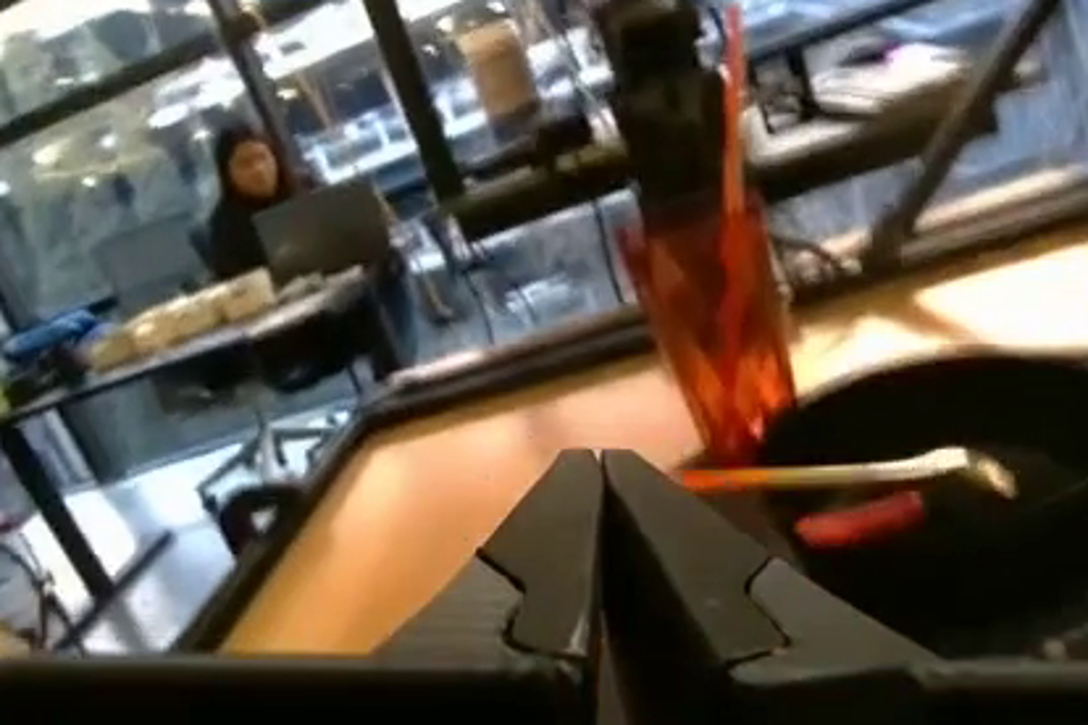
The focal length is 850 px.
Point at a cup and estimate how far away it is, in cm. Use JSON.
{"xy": [700, 258], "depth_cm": 49.9}
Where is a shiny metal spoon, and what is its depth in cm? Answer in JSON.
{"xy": [944, 463], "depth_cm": 38.3}
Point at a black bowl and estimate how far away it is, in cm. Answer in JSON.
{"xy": [997, 555], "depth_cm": 32.6}
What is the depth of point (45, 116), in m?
3.476
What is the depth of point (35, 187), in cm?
359.4
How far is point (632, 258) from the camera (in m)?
0.521
